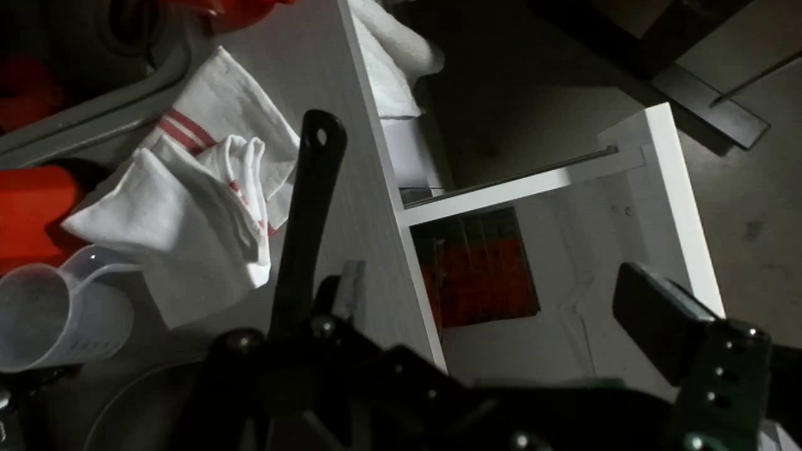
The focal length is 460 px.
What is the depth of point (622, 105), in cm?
116.5
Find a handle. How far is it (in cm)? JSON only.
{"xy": [324, 138], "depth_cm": 29.3}
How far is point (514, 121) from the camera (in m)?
1.235
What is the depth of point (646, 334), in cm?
14.3
